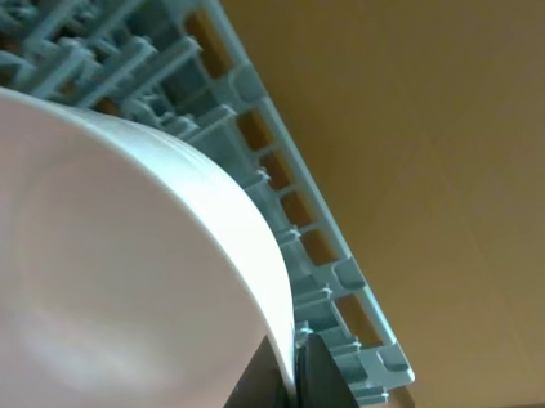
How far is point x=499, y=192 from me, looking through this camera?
367 millimeters.
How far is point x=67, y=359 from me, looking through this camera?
148 millimeters.
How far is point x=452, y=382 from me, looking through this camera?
525 millimeters.
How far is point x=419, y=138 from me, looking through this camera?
365 millimeters.
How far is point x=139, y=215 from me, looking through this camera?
138 millimeters.
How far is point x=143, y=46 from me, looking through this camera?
270 millimeters.
